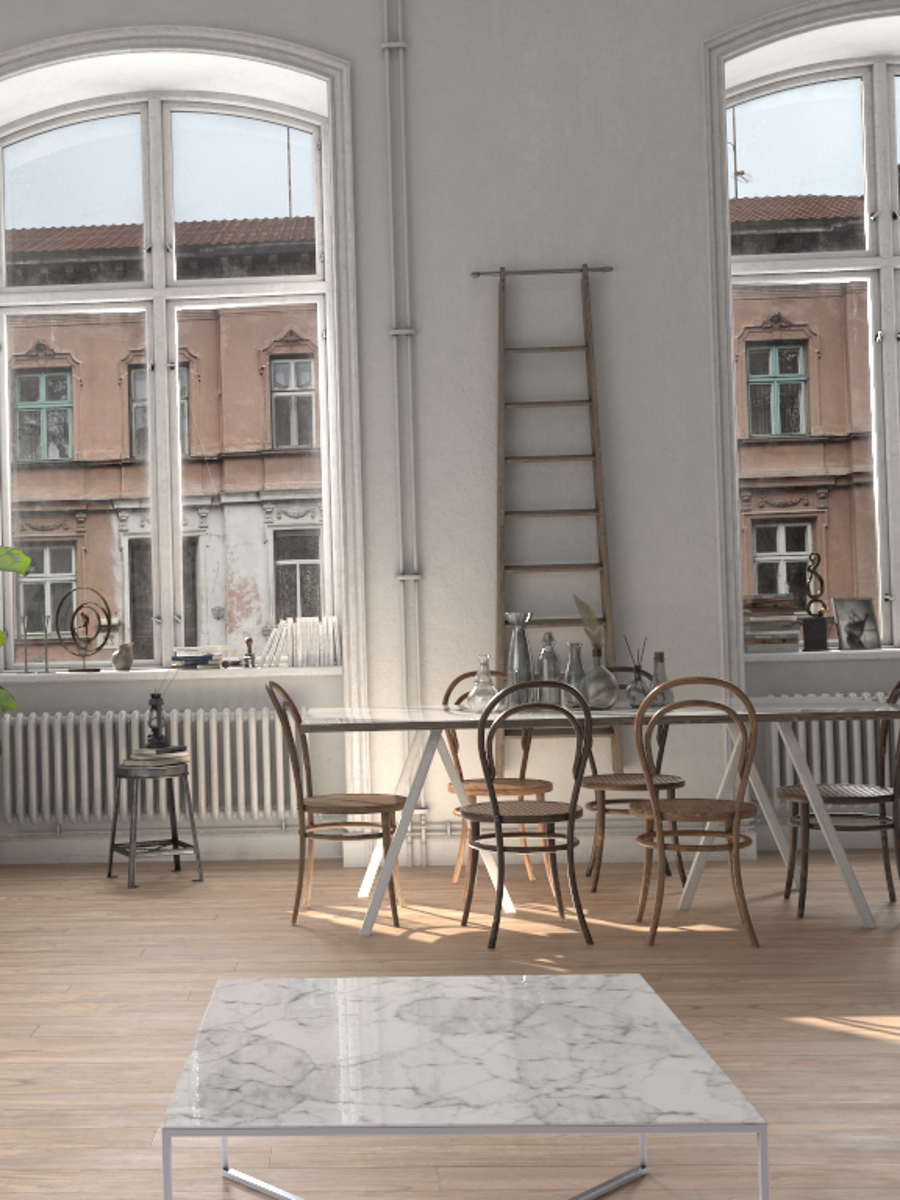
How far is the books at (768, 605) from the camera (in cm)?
679.4
